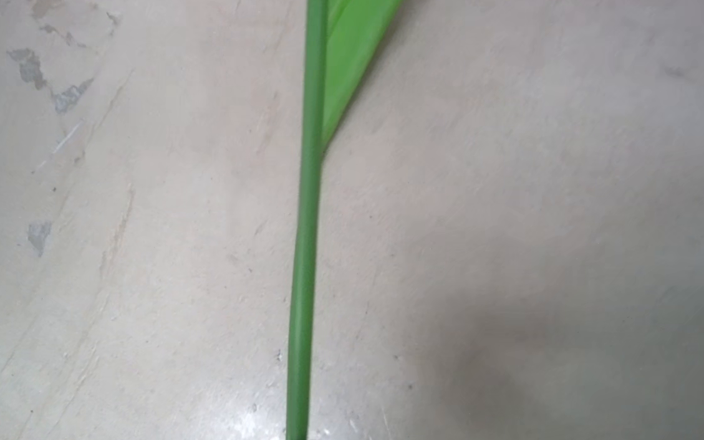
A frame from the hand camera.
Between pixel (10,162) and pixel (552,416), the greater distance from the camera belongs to pixel (10,162).
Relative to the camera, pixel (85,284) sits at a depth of 19.0 cm.
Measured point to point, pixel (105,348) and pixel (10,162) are 12.1 cm apart.
